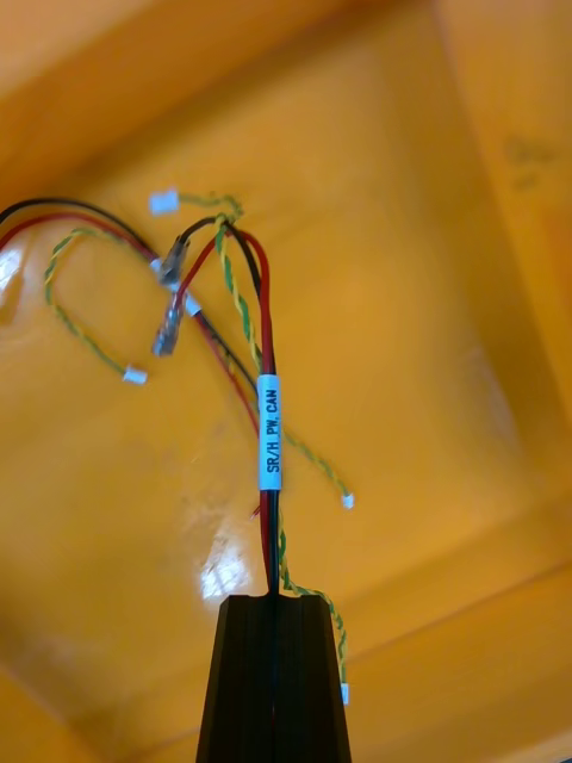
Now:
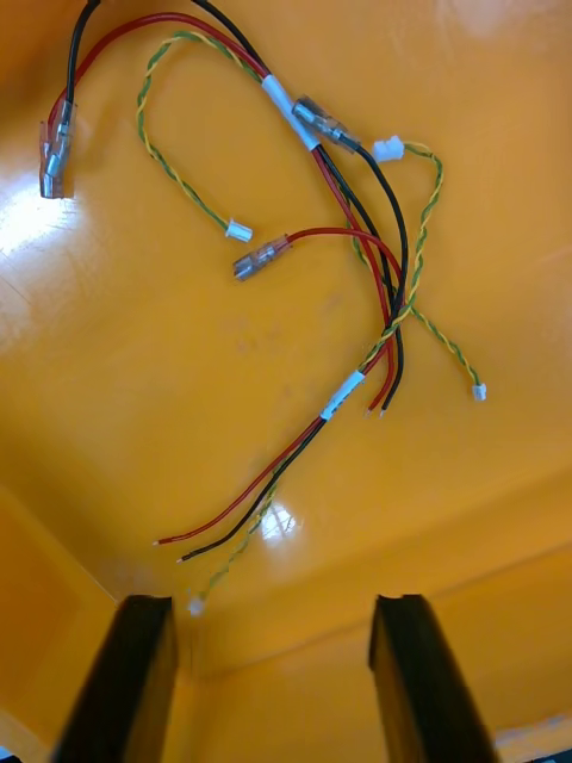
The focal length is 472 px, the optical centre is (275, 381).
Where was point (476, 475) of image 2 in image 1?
[352, 567]
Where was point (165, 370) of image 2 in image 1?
[72, 486]
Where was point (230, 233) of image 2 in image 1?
[127, 377]
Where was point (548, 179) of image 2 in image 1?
[387, 337]
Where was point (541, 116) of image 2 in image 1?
[376, 292]
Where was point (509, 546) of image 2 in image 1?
[388, 626]
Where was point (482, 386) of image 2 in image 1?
[349, 496]
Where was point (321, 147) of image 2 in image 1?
[201, 311]
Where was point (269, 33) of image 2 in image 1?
[154, 229]
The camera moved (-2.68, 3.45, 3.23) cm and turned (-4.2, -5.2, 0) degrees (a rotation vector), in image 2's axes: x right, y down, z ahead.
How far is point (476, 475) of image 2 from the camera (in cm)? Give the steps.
In image 1: (352, 567)
Lens distortion: small
Without the rotation = (352, 567) rotated by (4.2, 5.2, 0) degrees = (394, 531)
Shift in x = 394 − 476 = -82 px
Pixels from centre = 394 − 275 = 119 px
Depth = (focal length × move right − pixels from centre × move ahead) ÷ shift = (472 × (-2.68) − 119 × 3.23) ÷ (-82) = (-1264.96 − 384.37) ÷ (-82) = -1649.33 ÷ (-82) = 20.1 cm
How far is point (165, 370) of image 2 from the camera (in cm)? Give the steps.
In image 1: (72, 486)
Lens distortion: small
Without the rotation = (72, 486) rotated by (4.2, 5.2, 0) degrees = (123, 447)
Shift in y = 447 − 370 = 77 px
Pixels from centre = 447 − 381 = 66 px
Depth = (focal length × move down − pixels from centre × move ahead) ÷ shift = (472 × 3.45 − 66 × 3.23) ÷ 77 = (1628.4 − 213.18) ÷ 77 = 1415.22 ÷ 77 = 18.4 cm
